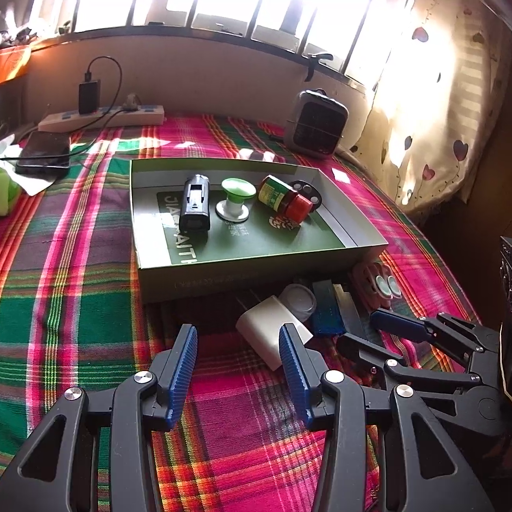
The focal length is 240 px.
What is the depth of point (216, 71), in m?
0.427
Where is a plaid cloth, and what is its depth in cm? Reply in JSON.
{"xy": [32, 308], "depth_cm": 12.5}
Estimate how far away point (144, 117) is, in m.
0.365
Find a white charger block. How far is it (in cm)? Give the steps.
Location: (261, 322)
Endpoints: (252, 348), (291, 313)
Apparent size = √((291 − 252)² + (348 − 313)²) = 52 px
Actual size ≈ 3.4 cm
Distance from the camera = focal length × actual size / apparent size = 240 × 3.4 / 52 = 15.7 cm
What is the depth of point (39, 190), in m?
0.179
